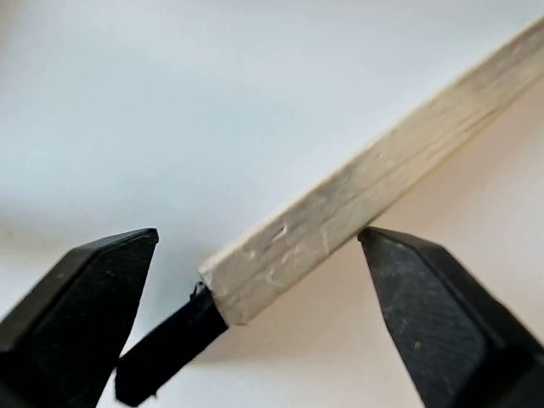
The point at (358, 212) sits 91 millimetres from the camera.
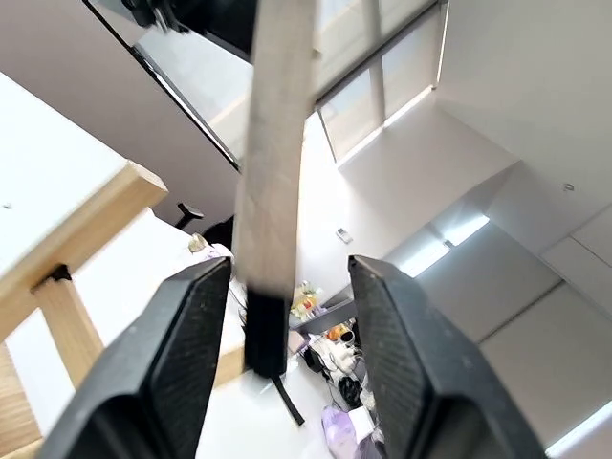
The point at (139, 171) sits 210 millimetres from the camera.
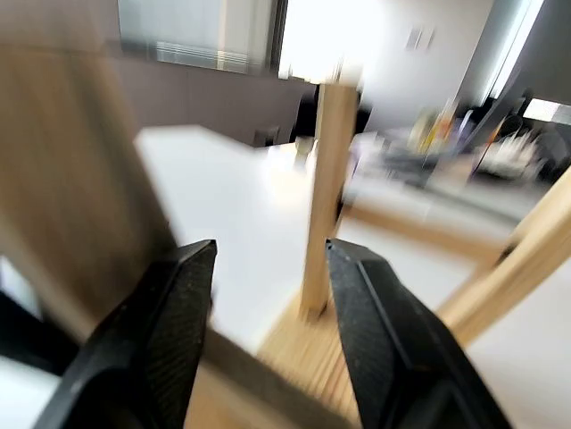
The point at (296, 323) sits 263 millimetres from the camera.
